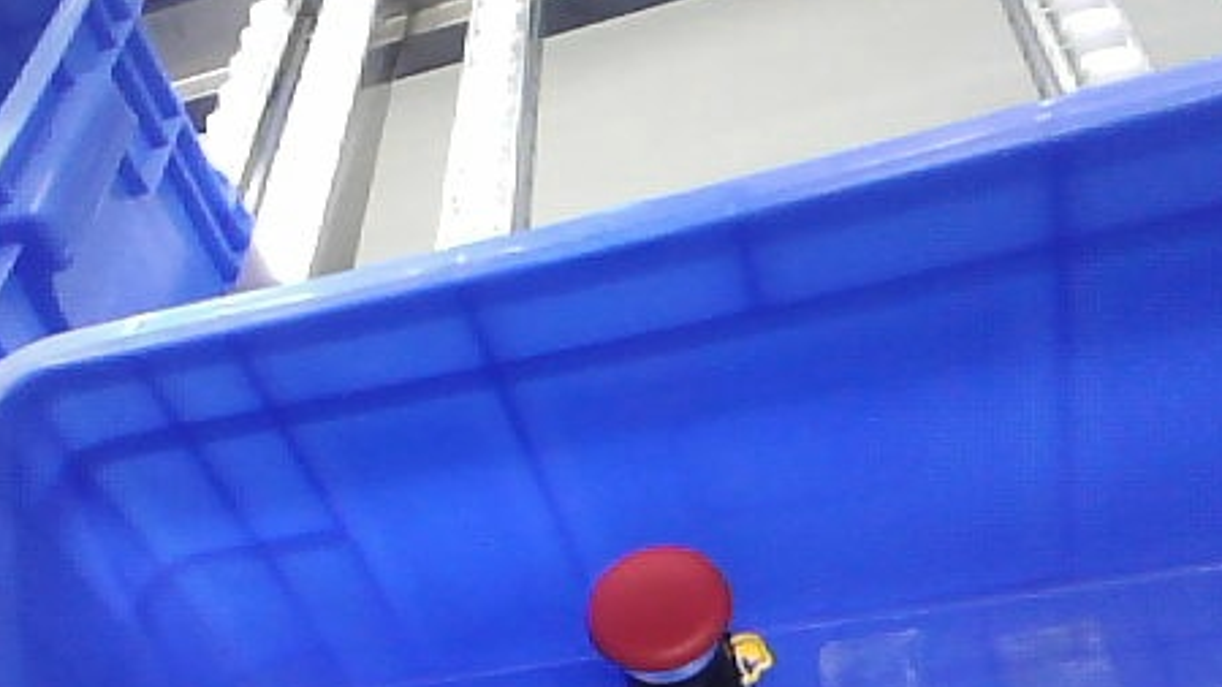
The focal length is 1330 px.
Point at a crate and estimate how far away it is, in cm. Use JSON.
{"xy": [240, 566], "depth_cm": 41.9}
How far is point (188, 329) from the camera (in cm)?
35.5
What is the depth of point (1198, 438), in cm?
35.7
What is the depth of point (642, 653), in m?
0.344
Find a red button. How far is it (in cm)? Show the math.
Pixel: (663, 604)
Opposite edges: (590, 609), (731, 609)
Span in the image = 731 - 590 = 141 px
Physical span: about 3.7 cm
Depth = focal length * physical span / span in the image = 1330 * 3.7 / 141 = 34.9 cm
